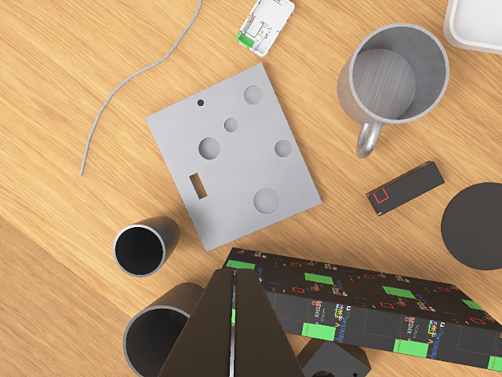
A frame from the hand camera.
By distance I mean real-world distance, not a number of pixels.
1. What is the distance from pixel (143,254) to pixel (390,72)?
~33.7 centimetres
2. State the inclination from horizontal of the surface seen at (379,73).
~0 degrees
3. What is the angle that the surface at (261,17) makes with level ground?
~0 degrees
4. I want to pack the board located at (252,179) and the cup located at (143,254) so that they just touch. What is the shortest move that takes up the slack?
~1.9 centimetres
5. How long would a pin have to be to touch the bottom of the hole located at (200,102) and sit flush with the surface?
~1.1 centimetres
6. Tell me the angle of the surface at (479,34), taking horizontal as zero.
~0 degrees
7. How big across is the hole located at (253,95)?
~2.1 centimetres
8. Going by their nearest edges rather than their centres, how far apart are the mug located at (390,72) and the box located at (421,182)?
~4.7 centimetres
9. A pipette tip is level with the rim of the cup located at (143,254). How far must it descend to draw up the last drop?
~7.7 centimetres
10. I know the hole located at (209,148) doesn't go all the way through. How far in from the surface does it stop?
~1.0 centimetres
